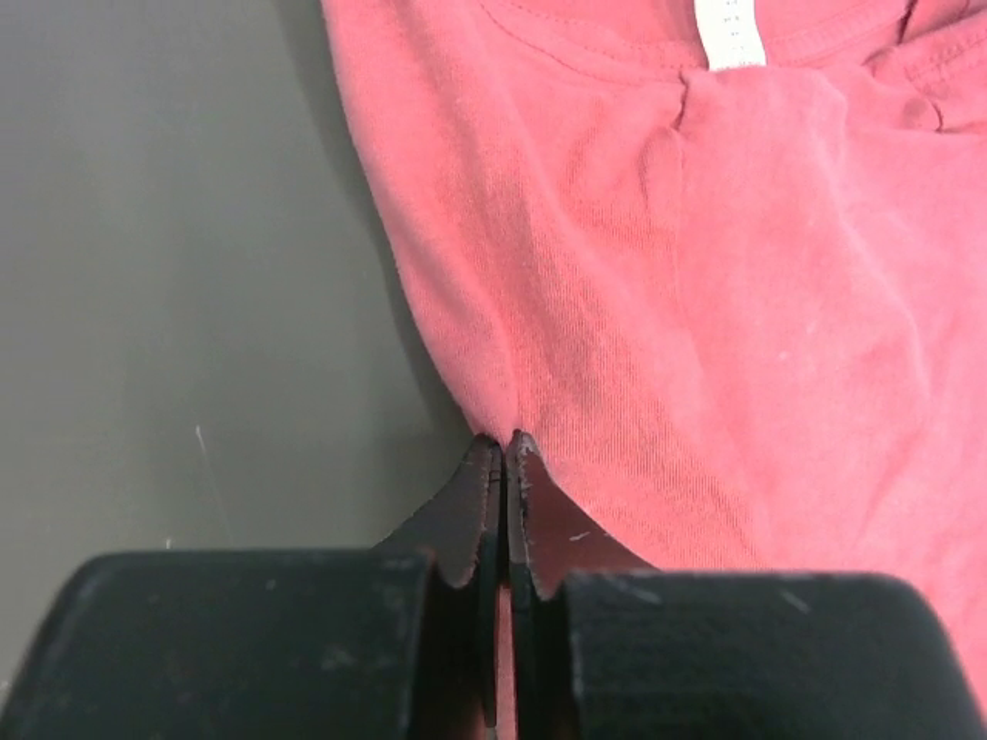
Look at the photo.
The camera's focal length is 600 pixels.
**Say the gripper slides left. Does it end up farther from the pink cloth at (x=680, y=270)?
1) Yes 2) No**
1

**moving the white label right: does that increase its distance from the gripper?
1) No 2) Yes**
2

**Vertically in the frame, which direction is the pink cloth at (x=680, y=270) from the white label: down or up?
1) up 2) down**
2

